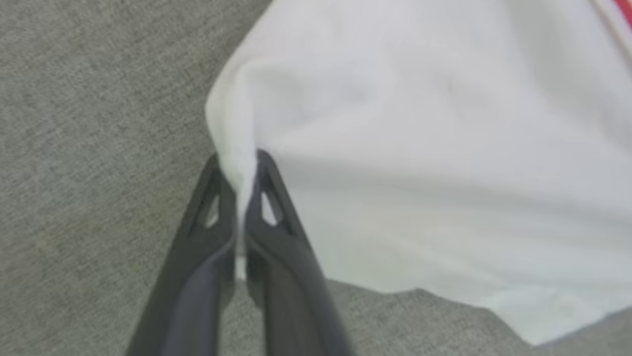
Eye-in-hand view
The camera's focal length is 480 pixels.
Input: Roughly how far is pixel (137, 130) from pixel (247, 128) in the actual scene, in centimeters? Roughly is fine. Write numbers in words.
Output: Three centimetres
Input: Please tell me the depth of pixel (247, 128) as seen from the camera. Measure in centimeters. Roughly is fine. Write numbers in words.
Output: Eleven centimetres
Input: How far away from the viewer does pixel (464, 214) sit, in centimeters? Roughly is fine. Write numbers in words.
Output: Fourteen centimetres
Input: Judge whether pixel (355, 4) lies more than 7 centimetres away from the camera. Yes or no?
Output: Yes
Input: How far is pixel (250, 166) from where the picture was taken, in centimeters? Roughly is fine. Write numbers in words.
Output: Ten centimetres
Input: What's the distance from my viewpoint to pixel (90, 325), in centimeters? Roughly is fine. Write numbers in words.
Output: Twelve centimetres
